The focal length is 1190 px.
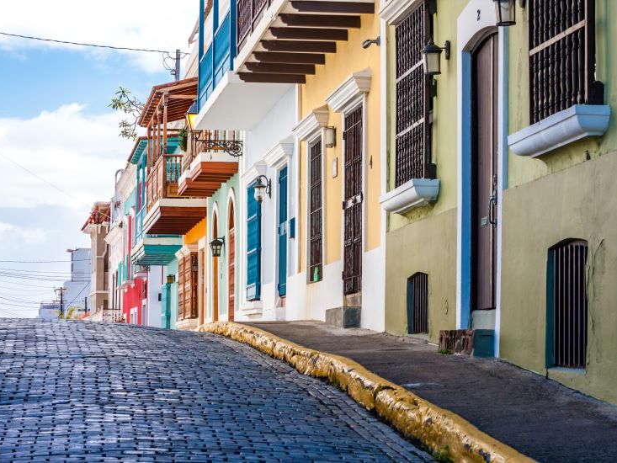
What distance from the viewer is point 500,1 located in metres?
9.30

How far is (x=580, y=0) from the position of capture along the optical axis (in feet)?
26.9

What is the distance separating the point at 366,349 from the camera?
36.7 feet

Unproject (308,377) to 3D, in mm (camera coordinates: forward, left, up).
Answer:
(10328, 0, -1263)

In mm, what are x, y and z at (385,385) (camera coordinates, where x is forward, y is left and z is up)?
(8352, -542, -1074)

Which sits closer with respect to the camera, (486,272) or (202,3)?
(486,272)

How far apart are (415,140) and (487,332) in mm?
2929

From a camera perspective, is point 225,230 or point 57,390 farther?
point 225,230

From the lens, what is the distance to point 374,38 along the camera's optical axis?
46.6 feet

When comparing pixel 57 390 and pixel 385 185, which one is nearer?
pixel 57 390

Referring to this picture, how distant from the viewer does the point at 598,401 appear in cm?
768

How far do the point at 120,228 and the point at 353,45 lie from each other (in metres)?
37.6

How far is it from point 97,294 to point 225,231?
39340mm

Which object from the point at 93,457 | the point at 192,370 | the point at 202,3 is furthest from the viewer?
the point at 202,3

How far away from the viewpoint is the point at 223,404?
27.6ft

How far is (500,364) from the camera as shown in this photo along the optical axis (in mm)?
9406

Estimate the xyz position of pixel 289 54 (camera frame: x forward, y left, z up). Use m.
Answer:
(16.78, 0.27, 2.49)

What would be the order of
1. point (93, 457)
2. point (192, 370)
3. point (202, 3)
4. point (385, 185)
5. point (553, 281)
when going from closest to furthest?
point (93, 457)
point (553, 281)
point (192, 370)
point (385, 185)
point (202, 3)

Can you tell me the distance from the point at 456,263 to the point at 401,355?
1061 millimetres

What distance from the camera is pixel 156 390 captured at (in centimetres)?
902

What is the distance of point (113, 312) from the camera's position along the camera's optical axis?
53125mm

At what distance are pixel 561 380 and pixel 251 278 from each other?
13336 millimetres

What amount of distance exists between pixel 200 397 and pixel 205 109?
41.1 ft
